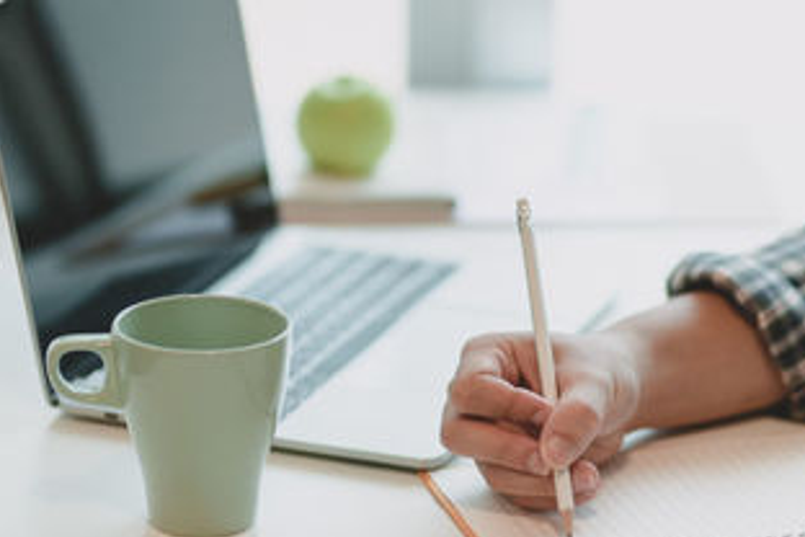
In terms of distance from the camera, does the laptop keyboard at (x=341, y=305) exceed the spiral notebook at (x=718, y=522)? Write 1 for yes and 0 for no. 1
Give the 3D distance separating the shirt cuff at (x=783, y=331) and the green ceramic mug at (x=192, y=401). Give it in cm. Straight line: 33.5 cm.
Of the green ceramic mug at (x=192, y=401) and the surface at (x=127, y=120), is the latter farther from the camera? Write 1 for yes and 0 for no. 1
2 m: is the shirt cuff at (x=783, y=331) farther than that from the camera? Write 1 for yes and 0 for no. 0
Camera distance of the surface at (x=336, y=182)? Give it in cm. Around 155.3 cm.
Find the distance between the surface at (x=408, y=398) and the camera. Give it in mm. The camera is 1215 mm from the surface at (x=408, y=398).
